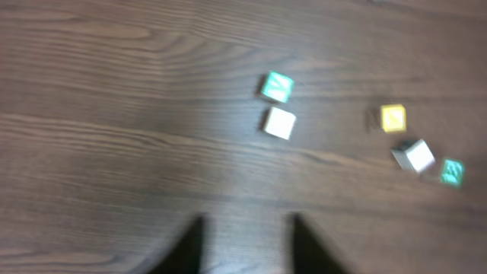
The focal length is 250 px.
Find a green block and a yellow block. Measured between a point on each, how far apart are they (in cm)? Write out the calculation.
Green block: pixel (278, 86), depth ≈ 28.9 cm
Yellow block: pixel (393, 111), depth ≈ 31.0 cm
Gap in the image plane ≈ 15.0 cm
Depth gap = 31.0 − 28.9 = 2.1 cm
Straight-line distance = √(gap in the image plane² + depth gap²) = √(15.0² + 2.1²) = 15.1 cm
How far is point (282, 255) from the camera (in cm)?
33.6
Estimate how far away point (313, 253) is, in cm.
6.4
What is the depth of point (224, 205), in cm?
32.2
